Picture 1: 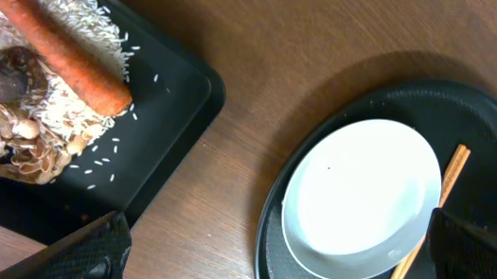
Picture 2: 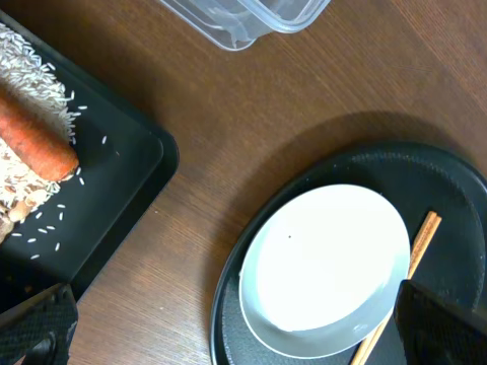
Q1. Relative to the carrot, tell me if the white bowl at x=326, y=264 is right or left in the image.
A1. Right

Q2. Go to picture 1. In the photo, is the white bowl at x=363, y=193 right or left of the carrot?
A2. Right

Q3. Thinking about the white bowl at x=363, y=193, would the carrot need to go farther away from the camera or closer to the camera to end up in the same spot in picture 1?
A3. Farther

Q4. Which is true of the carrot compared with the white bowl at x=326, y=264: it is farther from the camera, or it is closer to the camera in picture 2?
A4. Closer

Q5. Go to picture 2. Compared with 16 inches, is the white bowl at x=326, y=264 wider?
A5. No

